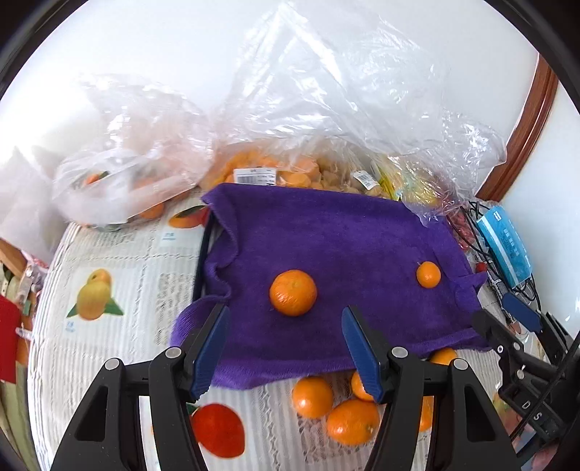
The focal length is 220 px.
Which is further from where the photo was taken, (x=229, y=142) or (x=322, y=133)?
(x=229, y=142)

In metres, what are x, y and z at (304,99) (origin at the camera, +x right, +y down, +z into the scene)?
(0.010, -0.088, 0.107)

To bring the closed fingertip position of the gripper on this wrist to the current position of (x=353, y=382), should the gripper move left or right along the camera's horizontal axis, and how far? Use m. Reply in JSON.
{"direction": "right", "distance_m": 0.054}

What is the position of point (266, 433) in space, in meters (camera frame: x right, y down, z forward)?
(-0.016, 0.149, 0.139)

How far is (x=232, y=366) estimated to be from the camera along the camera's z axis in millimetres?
139

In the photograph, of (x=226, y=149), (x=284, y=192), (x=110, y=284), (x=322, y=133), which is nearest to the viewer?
(x=322, y=133)

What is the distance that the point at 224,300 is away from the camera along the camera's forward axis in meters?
0.187

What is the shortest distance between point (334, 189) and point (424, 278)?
6.54 inches

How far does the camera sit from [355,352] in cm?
8.9

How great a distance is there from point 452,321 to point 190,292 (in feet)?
1.026

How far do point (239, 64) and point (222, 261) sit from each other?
7.42 inches

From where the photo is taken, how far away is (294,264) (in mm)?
240

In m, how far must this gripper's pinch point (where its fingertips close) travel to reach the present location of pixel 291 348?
0.074

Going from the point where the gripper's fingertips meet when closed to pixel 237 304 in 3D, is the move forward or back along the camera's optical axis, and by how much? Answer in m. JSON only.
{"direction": "forward", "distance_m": 0.072}

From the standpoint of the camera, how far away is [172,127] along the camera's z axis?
0.474ft

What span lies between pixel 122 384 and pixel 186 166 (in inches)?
6.22

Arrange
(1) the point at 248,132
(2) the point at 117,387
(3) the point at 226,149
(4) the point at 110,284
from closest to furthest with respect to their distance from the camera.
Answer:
(2) the point at 117,387
(1) the point at 248,132
(3) the point at 226,149
(4) the point at 110,284

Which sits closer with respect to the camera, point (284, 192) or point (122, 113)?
point (122, 113)

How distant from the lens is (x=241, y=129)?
14.4cm

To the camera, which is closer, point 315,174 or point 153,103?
point 153,103

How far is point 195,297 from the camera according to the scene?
0.564 feet

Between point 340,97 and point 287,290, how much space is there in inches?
5.92

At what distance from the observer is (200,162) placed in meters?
0.159

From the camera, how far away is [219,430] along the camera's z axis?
0.133m

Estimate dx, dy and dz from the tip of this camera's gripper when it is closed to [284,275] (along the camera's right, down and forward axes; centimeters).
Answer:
(-0.2, -1.4, 6.5)

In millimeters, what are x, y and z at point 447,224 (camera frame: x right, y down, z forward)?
(252, -43, 283)

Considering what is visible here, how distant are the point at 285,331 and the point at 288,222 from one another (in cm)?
13.6
